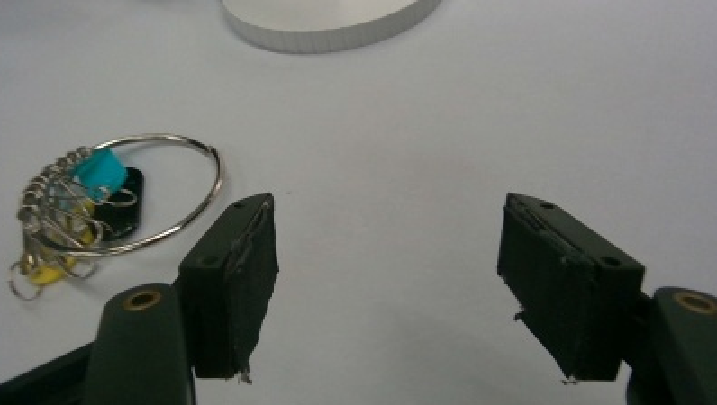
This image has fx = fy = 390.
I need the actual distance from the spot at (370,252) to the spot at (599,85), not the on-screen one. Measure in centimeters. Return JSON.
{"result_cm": 15.4}
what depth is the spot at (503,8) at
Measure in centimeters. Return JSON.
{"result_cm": 25.7}
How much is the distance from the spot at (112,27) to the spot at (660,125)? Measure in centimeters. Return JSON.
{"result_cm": 37.2}
